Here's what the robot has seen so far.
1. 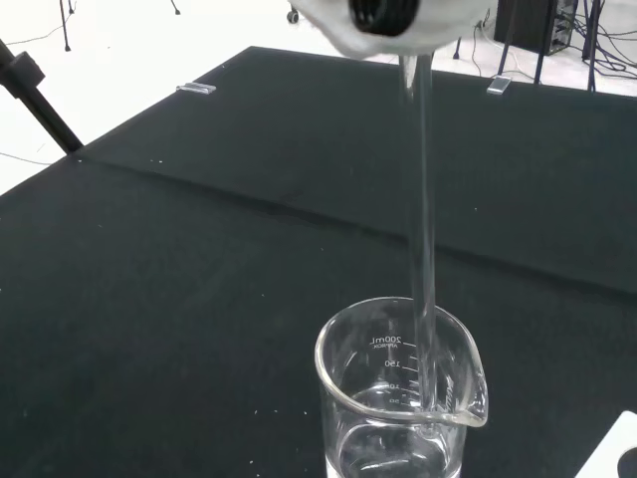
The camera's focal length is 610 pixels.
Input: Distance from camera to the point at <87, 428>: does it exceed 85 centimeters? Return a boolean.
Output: False
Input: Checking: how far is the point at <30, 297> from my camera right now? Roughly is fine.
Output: 44 centimeters or so.
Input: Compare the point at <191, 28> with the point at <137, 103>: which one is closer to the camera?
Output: Closer: the point at <137, 103>
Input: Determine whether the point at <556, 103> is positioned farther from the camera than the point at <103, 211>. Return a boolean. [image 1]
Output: True
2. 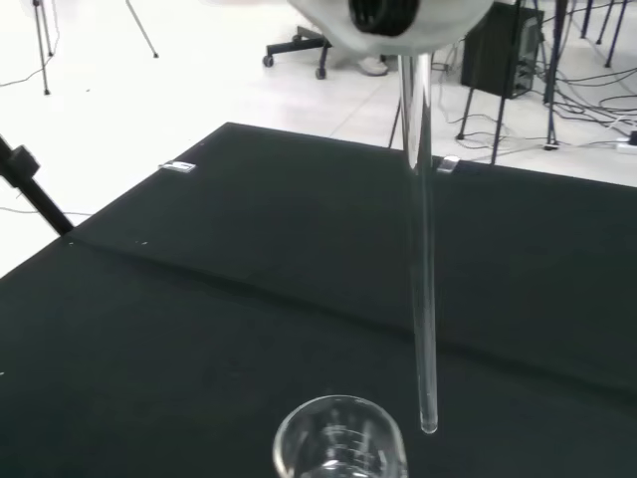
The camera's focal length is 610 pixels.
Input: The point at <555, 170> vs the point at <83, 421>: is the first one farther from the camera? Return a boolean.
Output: True
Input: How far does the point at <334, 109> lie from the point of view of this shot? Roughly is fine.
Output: Estimated at 276 centimeters.
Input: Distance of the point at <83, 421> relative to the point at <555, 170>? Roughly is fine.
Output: It comes to 213 centimeters.
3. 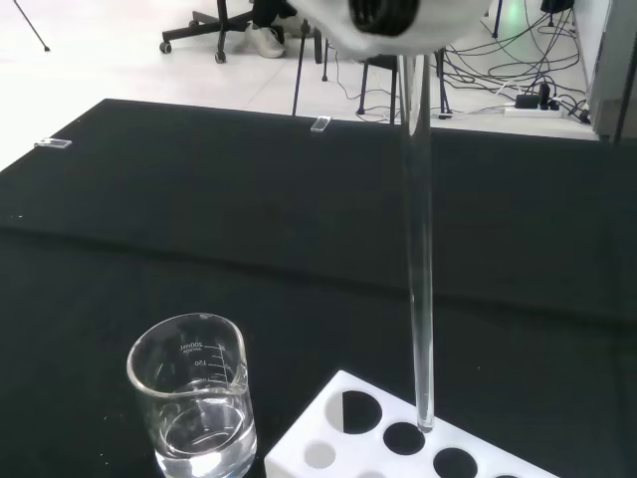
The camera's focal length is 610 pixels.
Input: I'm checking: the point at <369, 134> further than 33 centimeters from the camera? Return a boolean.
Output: True
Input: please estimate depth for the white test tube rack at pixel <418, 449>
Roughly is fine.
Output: 31 centimeters from the camera.
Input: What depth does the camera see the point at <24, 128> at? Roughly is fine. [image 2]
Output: Roughly 271 centimeters.
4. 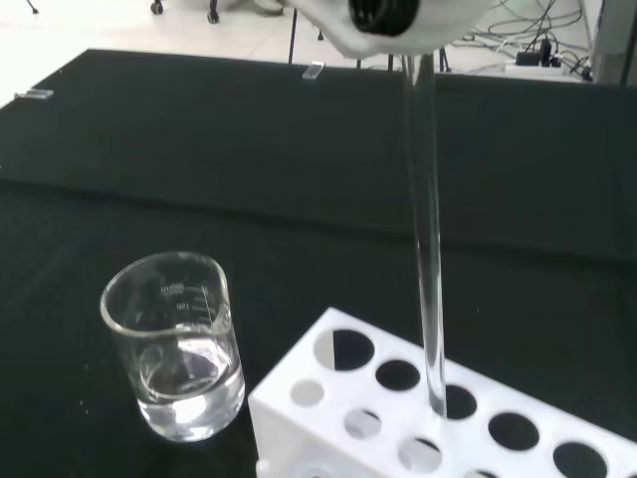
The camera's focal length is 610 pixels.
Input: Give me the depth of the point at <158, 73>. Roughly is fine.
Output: 81 centimeters, roughly.
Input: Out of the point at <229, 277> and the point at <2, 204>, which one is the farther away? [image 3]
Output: The point at <2, 204>.
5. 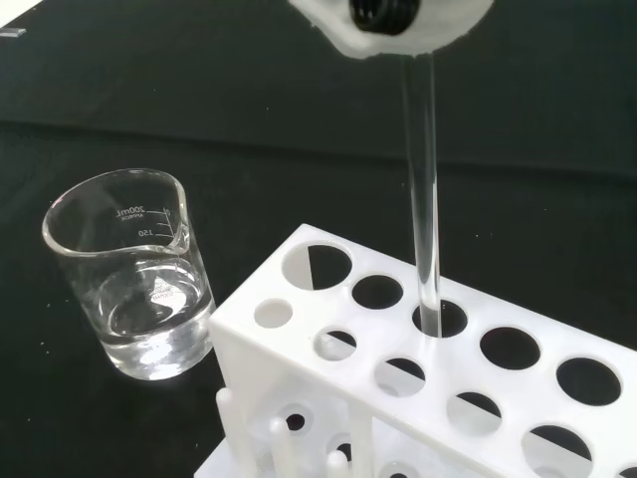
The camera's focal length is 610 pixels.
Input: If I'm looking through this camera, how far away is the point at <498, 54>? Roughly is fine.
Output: About 59 centimeters from the camera.
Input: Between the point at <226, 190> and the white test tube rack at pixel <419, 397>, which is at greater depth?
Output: The farther one is the point at <226, 190>.
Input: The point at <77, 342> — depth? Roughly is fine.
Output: Maybe 36 centimeters.
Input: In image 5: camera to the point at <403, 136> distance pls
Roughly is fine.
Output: It's about 50 centimeters away.
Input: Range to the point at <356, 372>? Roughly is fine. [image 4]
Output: Roughly 30 centimeters from the viewpoint.
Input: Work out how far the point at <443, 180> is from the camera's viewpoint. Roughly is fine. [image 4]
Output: The depth is 58 centimeters.
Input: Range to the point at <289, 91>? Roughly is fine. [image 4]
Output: That's 75 centimeters.
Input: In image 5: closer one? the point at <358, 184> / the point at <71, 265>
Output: That would be the point at <71, 265>.
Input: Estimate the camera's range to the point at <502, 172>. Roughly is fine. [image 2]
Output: 76 centimeters.
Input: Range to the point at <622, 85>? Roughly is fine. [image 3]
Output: Around 221 centimeters.
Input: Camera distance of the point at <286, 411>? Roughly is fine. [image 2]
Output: 46 centimeters, roughly.
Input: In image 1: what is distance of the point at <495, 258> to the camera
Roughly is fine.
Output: 45 centimeters.
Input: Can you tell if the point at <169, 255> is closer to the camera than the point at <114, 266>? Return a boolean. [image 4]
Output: True
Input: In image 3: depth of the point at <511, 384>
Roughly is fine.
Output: 45 centimeters or so.
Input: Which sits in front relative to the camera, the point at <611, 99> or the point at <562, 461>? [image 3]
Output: Pretty sure it's the point at <562, 461>.
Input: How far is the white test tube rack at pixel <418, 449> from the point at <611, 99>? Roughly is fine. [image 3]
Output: 229 centimeters or so.
